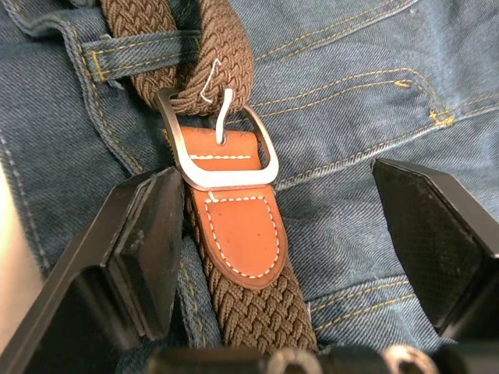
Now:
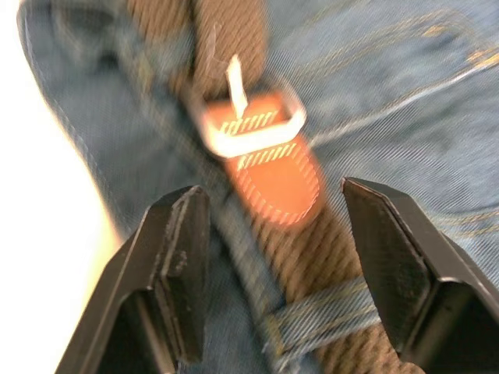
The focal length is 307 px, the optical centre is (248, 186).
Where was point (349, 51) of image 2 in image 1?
[324, 89]
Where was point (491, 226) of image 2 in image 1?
hidden
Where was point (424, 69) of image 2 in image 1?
[392, 120]
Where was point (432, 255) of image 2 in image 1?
on the gripper
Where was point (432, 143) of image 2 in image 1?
hidden
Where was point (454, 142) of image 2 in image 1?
hidden
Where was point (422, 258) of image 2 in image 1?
on the gripper
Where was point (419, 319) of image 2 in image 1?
on the gripper
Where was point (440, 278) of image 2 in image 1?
on the gripper
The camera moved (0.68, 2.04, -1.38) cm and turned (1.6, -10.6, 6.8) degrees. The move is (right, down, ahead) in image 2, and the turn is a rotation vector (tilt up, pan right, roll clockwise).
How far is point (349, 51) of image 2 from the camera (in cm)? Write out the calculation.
In image 1: (324, 89)
Lens distortion: small
With the camera's turn undone = (324, 89) rotated by (-1.6, 10.6, -6.8) degrees = (374, 80)
Parallax in y = 80 - 51 = 29 px
Pixels from centre = 80 - 186 = -106 px
Depth = (focal length * move down - pixels from centre * move ahead) / parallax = (307 * 2.04 - (-106) * (-1.38)) / 29 = (626.28 - 146.28) / 29 = 480 / 29 = 16.6 cm
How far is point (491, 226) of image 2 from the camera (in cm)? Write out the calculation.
In image 1: hidden, so can't triangulate
Depth: about 12.6 cm
